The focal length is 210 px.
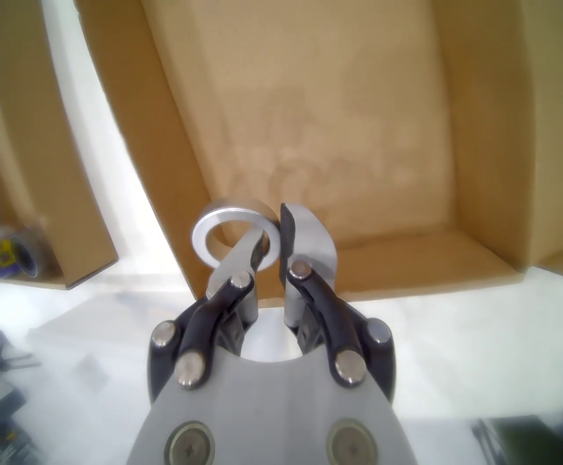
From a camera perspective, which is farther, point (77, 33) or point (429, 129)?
point (77, 33)

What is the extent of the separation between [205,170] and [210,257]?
0.313 feet

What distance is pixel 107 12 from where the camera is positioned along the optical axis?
121 mm

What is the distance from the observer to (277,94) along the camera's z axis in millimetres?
160

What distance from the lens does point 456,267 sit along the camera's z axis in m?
0.13

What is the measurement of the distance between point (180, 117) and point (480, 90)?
21.0 cm

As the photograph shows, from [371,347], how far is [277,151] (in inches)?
5.92

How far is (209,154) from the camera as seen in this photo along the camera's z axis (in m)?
0.19

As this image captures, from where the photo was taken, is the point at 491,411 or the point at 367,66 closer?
the point at 367,66

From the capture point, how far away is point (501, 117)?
0.326ft

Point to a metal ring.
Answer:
[200, 239]

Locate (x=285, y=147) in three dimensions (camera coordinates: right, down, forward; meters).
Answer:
(0.006, -0.062, 0.172)

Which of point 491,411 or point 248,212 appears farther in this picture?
point 491,411

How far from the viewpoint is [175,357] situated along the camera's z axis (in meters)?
0.06

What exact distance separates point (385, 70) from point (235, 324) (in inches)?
7.04

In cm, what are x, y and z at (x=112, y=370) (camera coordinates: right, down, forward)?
(-25.7, 22.8, 31.2)

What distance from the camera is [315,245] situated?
0.10 m

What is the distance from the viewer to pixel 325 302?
0.08 meters
